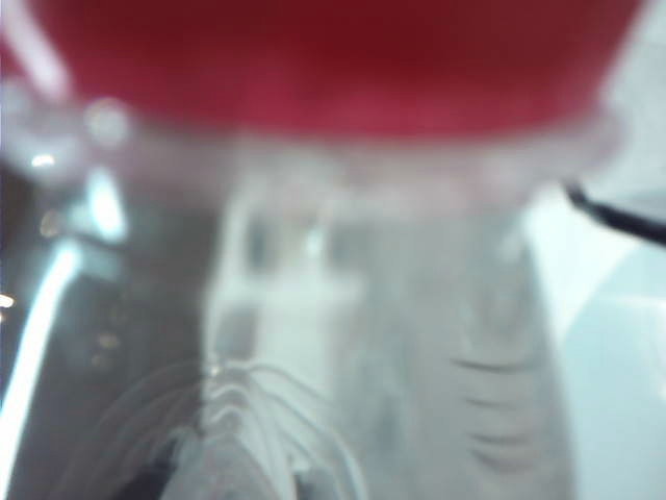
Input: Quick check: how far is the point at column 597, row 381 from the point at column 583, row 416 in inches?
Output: 0.7
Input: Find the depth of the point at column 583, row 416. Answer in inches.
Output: 7.1
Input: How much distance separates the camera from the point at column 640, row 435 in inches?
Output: 6.3
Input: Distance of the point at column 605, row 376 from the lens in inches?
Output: 6.7
